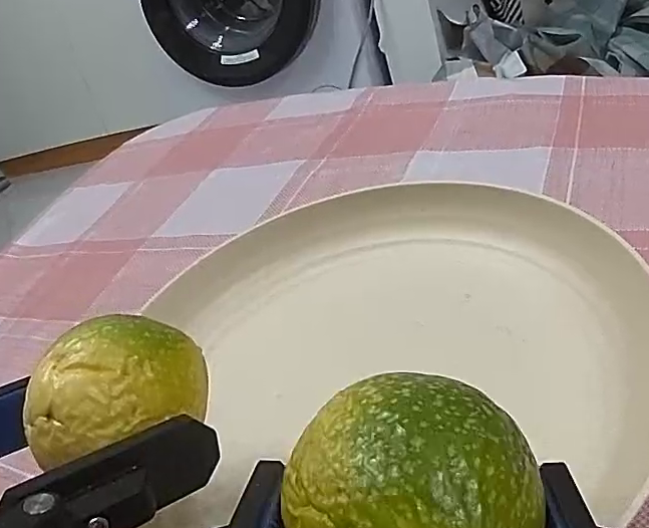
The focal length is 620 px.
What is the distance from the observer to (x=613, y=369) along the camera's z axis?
0.562 feet

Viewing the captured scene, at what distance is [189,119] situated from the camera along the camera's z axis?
529 mm

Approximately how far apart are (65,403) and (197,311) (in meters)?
0.117

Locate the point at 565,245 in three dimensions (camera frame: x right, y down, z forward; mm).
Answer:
(86, -8, 209)

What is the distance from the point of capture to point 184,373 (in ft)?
0.499

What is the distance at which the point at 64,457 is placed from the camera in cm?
13.5

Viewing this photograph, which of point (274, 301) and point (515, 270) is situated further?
point (274, 301)

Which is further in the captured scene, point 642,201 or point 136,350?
point 642,201

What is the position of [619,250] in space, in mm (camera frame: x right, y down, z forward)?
(96, -6, 185)

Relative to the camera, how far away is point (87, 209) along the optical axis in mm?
437

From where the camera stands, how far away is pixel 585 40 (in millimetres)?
1338

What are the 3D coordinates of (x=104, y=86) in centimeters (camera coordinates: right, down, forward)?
(-69.4, -55.8, 178.6)

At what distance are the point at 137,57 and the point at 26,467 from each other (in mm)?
1641

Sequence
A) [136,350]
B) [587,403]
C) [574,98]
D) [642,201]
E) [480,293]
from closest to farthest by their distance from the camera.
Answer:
[136,350] < [587,403] < [480,293] < [642,201] < [574,98]

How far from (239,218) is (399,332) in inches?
6.05

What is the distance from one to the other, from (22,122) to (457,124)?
7.023ft

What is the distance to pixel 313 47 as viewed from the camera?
134.0 centimetres

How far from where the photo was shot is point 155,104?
1.747 m

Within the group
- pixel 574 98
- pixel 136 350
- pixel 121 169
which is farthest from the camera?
pixel 121 169

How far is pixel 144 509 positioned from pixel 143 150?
1.410 ft

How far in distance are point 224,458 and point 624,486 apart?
128 millimetres

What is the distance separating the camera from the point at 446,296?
0.226 meters

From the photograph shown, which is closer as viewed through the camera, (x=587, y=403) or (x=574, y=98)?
(x=587, y=403)
